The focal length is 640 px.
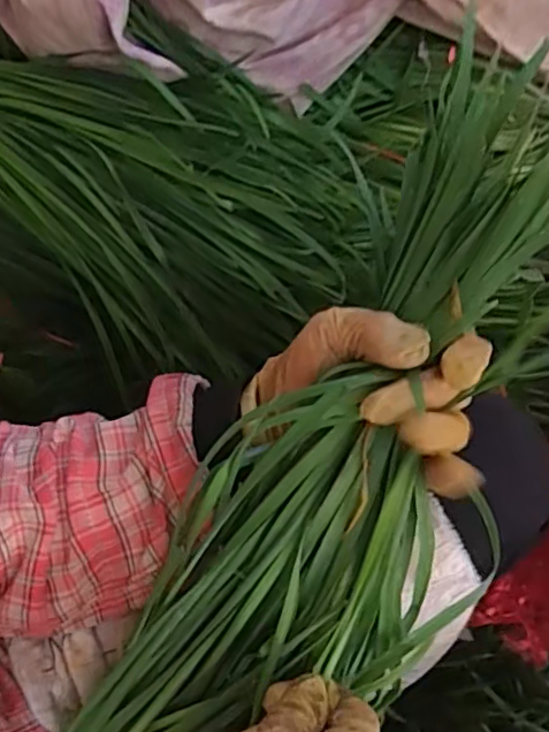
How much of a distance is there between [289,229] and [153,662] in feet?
1.169

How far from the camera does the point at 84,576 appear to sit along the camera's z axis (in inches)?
12.48

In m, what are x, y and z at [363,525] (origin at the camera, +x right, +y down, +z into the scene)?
(0.040, 0.073, 0.286)

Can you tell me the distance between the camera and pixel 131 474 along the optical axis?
0.317m

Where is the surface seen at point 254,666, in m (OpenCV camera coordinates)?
(-0.009, 0.136, 0.276)

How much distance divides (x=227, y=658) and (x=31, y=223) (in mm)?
407

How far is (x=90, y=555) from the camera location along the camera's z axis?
31.5 cm

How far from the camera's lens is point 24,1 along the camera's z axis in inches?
20.02

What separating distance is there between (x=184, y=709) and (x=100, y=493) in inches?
4.39

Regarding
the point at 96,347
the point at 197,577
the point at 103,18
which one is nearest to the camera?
the point at 197,577

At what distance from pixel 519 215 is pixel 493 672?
525mm

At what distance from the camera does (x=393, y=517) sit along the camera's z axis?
0.284 m

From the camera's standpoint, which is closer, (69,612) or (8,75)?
(69,612)

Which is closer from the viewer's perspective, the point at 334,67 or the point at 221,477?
the point at 221,477

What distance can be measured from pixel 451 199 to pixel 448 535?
0.535 feet

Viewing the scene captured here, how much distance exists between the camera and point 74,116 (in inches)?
20.95

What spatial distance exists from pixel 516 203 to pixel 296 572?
0.183m

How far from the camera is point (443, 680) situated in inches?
23.99

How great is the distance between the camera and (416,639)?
0.290 m

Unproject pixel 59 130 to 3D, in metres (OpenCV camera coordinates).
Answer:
(-0.173, -0.185, 0.531)

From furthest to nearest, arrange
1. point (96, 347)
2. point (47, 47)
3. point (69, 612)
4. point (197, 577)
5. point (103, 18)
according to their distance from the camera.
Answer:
point (96, 347) → point (47, 47) → point (103, 18) → point (69, 612) → point (197, 577)

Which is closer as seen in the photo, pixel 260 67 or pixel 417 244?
pixel 417 244

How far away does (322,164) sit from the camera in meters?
0.550
